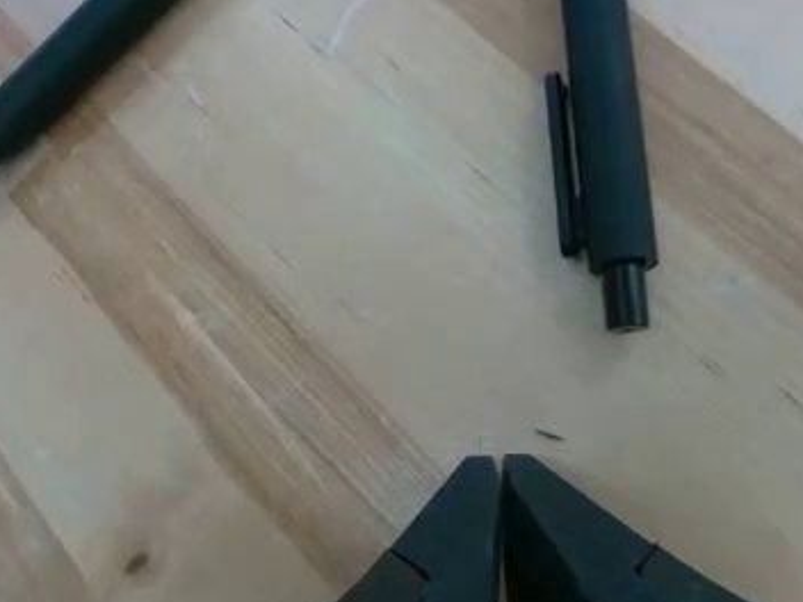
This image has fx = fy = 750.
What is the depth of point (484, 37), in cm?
12.5
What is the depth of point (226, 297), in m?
0.13
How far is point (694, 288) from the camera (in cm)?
11.1
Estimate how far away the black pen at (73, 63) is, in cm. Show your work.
Real size: about 1.1 cm
Opposite edges: (48, 37), (92, 82)
Size in the image = sqrt((92 - 48)^2 + (82 - 37)^2) = 63 px
Distance from the camera = focal length * real size / size in the image = 750 * 1.1 / 63 = 13.1 cm
